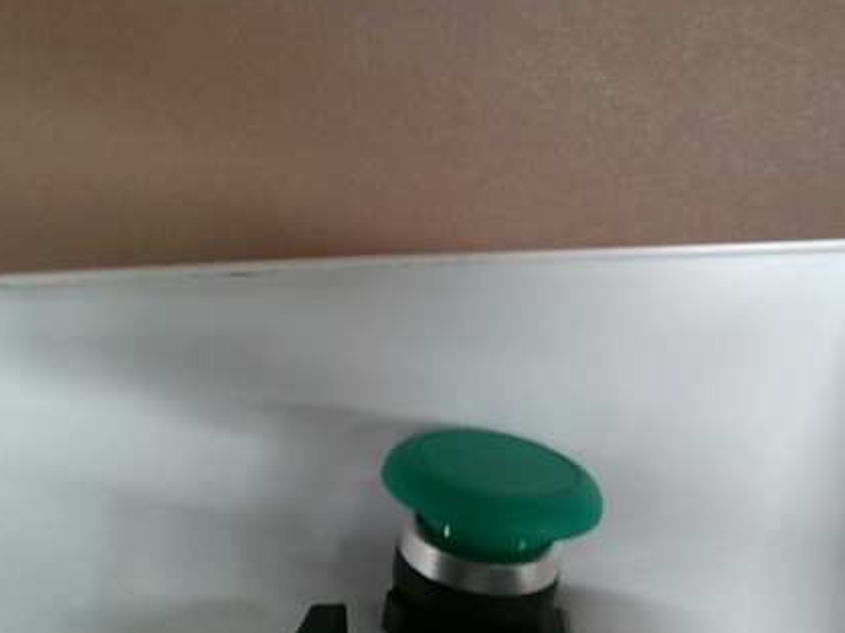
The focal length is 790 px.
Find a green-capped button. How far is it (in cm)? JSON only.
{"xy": [492, 494], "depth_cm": 13.8}
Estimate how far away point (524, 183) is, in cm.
21.9
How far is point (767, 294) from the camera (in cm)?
14.6
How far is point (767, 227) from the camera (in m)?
0.221
